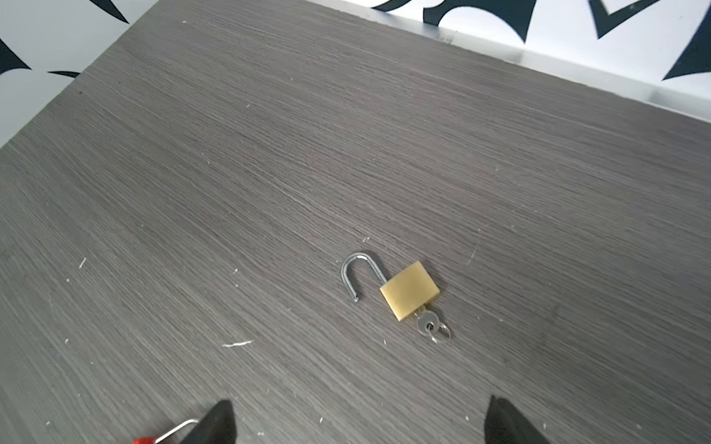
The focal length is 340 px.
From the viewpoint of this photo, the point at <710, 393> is 7 inches away.
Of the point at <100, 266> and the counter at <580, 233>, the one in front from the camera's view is the counter at <580, 233>.
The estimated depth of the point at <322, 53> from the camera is 15 inches.
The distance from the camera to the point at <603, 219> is 10 inches.
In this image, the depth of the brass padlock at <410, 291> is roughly 9 inches.
